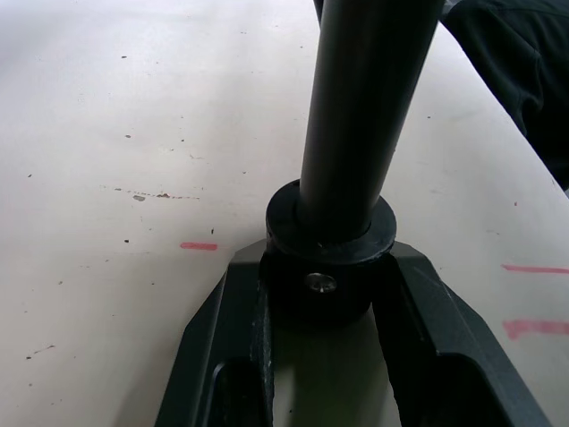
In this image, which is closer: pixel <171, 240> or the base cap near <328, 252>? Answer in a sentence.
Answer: Between the base cap near <328, 252> and pixel <171, 240>, the nearer to the camera turns out to be the base cap near <328, 252>.
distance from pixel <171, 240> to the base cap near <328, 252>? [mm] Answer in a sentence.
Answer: The vector from pixel <171, 240> to the base cap near <328, 252> has a length of 62 mm.
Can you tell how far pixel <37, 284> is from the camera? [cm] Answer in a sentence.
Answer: From the viewpoint of this photo, pixel <37, 284> is 10.0 cm away.
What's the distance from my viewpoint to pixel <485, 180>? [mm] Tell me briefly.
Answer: Measured from the camera, pixel <485, 180> is 138 mm away.
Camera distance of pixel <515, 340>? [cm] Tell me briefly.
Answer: The depth of pixel <515, 340> is 9.5 cm.
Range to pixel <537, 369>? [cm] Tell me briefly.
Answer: From the lens, pixel <537, 369> is about 9.0 cm away.
